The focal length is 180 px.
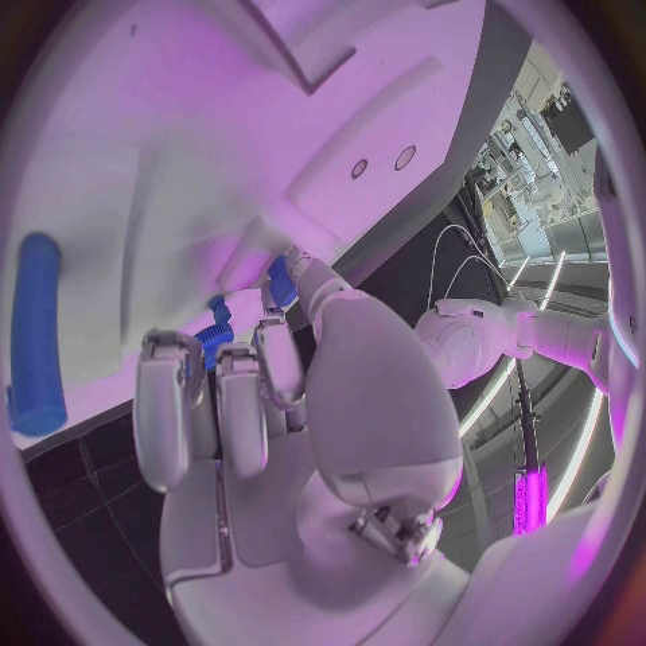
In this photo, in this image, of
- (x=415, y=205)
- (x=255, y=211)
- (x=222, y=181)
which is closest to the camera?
(x=222, y=181)

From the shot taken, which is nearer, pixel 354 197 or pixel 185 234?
pixel 185 234

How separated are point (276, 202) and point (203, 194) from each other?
0.138 feet

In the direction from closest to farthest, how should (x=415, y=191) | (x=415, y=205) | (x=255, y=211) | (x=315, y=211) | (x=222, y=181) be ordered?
(x=222, y=181) → (x=255, y=211) → (x=315, y=211) → (x=415, y=191) → (x=415, y=205)

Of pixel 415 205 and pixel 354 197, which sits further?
pixel 415 205

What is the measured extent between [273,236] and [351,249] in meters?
0.17

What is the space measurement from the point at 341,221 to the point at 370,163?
49mm

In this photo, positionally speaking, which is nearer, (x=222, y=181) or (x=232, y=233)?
(x=222, y=181)

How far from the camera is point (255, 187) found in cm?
7.5

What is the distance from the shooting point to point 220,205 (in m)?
0.07

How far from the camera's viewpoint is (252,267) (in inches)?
4.62

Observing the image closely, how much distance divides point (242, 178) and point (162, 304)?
77 mm

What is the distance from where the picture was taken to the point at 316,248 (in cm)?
16.6

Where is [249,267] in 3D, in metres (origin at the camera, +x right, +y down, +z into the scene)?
(-0.045, -0.030, 0.115)

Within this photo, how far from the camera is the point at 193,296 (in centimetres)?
10.6

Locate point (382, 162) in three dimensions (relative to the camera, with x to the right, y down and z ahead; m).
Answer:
(0.046, -0.089, 0.102)

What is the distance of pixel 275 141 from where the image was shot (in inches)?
2.38

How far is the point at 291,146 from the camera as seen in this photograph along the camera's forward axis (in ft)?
0.22

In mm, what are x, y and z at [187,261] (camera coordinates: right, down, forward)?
(-68, -26, 80)

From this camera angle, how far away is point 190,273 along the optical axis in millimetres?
88

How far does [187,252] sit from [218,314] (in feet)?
0.19

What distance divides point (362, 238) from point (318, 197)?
15.8 cm

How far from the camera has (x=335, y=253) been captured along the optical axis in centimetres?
21.4
